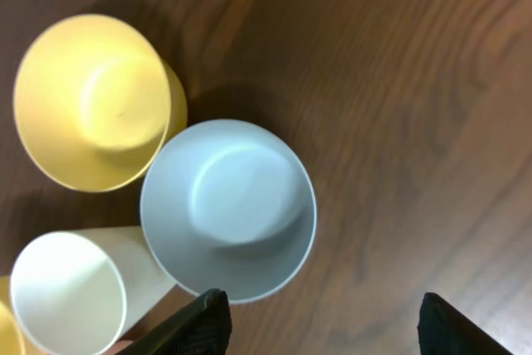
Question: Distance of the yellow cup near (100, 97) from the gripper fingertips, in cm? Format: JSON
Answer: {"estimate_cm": 28.2}

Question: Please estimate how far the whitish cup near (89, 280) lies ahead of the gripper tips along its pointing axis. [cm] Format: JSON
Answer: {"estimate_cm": 13.3}

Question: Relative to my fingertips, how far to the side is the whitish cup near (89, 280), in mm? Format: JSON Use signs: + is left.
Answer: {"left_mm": 171}

